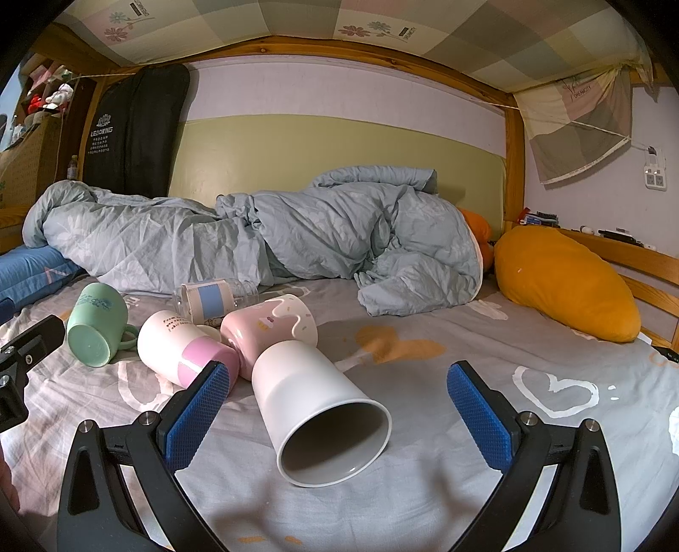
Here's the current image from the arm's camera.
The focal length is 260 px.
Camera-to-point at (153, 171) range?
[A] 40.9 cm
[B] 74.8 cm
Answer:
B
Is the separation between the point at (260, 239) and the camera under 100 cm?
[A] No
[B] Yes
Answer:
B
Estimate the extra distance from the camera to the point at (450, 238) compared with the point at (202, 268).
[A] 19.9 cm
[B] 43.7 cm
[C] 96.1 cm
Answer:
A
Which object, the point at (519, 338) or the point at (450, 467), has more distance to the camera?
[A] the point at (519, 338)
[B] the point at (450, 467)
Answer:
A
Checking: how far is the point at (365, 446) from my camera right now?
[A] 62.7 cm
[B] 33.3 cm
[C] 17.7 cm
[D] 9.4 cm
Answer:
C
